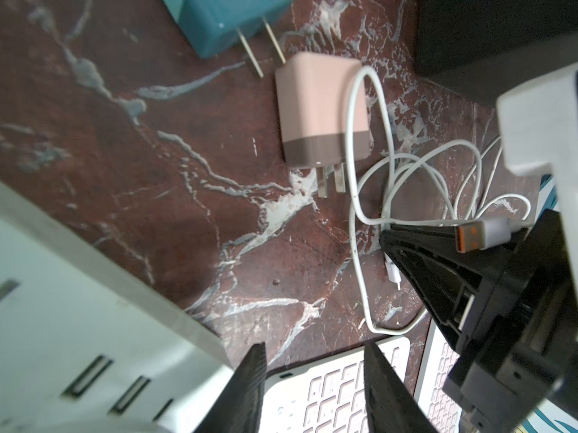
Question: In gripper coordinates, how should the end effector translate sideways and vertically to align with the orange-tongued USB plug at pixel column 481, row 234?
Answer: 0.086 metres to the right and 0.024 metres up.

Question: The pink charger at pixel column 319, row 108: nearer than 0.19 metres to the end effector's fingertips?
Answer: Yes.

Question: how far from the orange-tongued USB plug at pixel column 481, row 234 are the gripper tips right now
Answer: 0.100 metres.

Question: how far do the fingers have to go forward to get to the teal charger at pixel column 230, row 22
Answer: 0.037 metres.

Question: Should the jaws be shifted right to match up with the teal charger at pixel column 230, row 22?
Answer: No.

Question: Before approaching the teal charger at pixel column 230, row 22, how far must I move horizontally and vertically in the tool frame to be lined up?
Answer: 0.027 metres to the left and 0.105 metres up.

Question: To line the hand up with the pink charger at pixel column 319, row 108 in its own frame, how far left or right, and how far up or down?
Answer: 0.003 metres to the right and 0.079 metres up.

